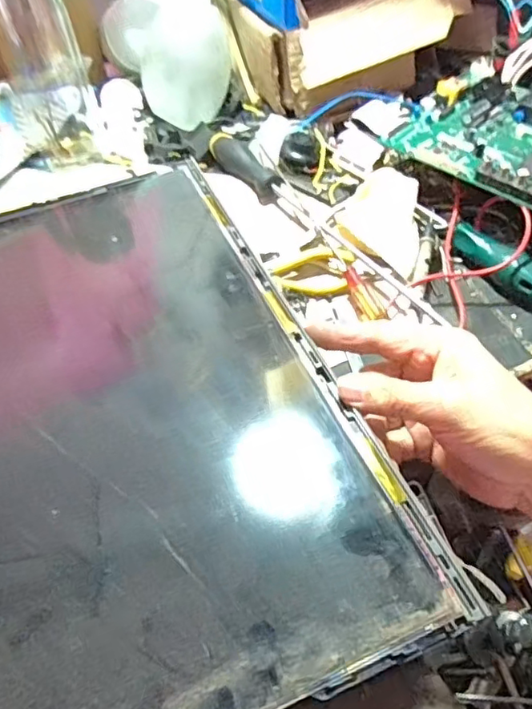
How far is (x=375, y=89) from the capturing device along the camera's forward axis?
0.582 meters

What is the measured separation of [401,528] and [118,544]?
0.140 metres

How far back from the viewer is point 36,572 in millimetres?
285

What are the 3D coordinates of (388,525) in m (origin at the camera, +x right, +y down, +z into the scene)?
(0.061, 0.084, 0.289)

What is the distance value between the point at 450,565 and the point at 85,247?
22.40 inches

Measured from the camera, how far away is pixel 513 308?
1.446 ft

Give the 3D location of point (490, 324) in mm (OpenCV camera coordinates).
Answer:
(169, -23, 435)

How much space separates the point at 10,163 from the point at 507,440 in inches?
20.79

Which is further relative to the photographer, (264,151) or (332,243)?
(264,151)

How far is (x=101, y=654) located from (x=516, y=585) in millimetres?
367

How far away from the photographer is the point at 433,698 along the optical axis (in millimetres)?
415

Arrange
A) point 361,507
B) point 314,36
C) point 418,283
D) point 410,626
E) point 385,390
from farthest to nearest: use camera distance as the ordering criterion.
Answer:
1. point 314,36
2. point 418,283
3. point 385,390
4. point 361,507
5. point 410,626

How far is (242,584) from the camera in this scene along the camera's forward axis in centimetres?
27.5

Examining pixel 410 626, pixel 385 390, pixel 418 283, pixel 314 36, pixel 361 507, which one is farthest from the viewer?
pixel 314 36

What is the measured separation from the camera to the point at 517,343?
42.3 centimetres

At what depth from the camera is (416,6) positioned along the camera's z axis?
1.833 ft

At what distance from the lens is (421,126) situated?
1.629 feet

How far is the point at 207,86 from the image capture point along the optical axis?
0.565 m

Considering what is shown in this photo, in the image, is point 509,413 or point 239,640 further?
point 509,413

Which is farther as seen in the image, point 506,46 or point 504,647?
point 506,46

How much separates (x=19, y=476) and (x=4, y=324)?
0.686 meters

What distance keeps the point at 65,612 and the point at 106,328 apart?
2.894 ft

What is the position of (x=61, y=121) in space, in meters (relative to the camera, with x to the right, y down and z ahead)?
(-0.217, -0.248, 0.604)
